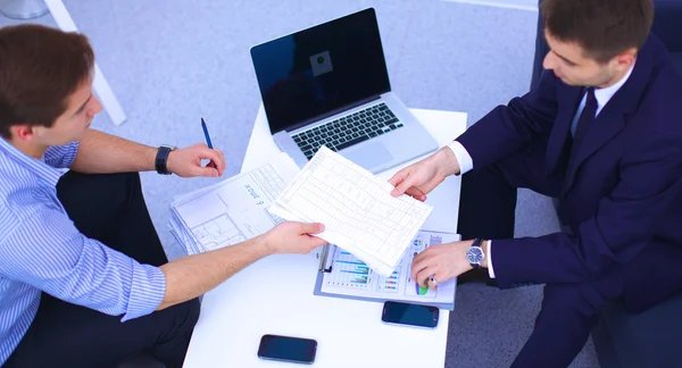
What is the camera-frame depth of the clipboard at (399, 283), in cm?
148.7
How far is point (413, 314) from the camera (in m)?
1.426
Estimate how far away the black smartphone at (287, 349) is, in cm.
139.7
